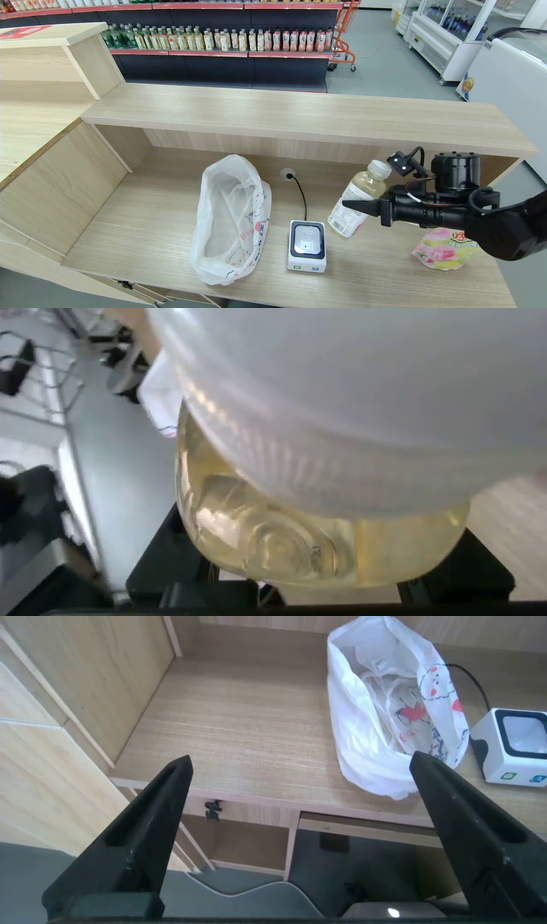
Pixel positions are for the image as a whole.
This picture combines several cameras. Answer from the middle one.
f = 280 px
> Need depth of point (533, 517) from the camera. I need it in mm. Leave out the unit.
229
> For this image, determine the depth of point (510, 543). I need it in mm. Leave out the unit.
232
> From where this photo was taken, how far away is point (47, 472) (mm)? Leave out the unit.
675
